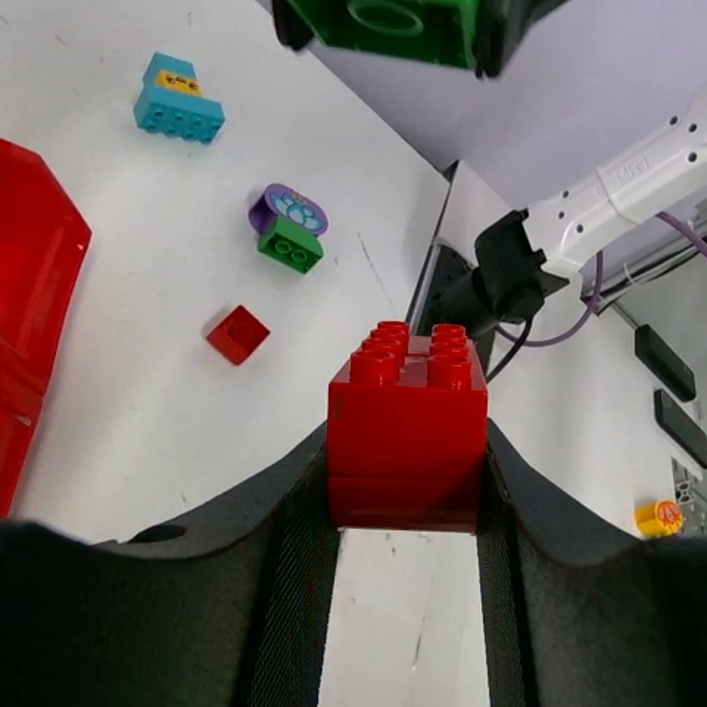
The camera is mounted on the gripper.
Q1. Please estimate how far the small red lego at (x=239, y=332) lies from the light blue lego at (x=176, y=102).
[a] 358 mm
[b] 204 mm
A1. [b]

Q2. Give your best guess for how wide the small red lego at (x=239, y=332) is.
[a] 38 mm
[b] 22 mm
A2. [a]

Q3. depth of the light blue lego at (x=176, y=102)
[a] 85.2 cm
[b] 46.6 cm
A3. [b]

